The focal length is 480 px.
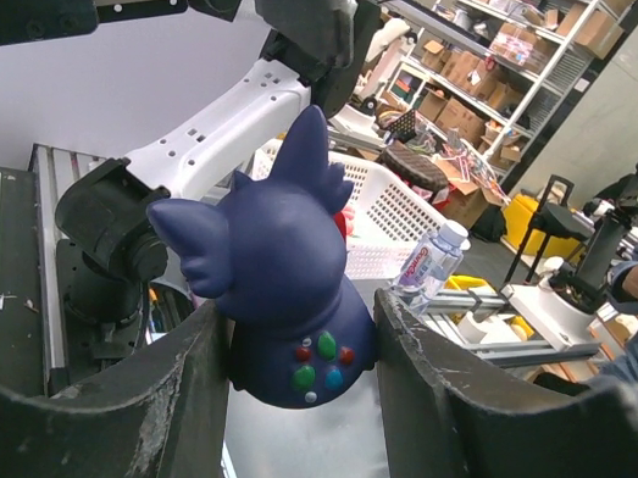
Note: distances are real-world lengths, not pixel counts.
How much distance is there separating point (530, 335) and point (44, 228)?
773mm

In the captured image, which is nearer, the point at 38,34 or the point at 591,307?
the point at 38,34

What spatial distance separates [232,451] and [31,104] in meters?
0.503

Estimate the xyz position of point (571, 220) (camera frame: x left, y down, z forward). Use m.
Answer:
(-1.345, -0.101, 2.548)

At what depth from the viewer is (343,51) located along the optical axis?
0.117 meters

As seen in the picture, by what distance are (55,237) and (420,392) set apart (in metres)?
0.531

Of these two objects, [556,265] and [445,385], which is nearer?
[445,385]

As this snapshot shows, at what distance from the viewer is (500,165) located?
422.4cm

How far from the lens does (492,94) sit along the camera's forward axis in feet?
13.719

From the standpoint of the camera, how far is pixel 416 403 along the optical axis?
3.36 inches

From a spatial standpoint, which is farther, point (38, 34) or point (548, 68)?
point (548, 68)

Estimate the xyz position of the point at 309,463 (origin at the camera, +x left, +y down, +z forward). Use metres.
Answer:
(0.009, 0.204, 0.430)

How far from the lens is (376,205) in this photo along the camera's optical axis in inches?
37.29

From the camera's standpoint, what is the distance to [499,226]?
3.819 m

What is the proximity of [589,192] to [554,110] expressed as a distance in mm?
859

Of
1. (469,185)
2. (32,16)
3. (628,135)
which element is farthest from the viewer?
(628,135)

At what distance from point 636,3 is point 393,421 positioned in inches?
186.87

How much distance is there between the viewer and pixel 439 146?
4041 millimetres

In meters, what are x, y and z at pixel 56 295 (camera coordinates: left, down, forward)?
(0.250, 0.054, 0.446)

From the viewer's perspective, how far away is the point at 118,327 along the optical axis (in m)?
0.437

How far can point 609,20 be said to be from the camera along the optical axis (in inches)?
144.99

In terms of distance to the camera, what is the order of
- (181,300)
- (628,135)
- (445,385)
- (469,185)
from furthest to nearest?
(628,135)
(469,185)
(181,300)
(445,385)

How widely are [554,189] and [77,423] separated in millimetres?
3039
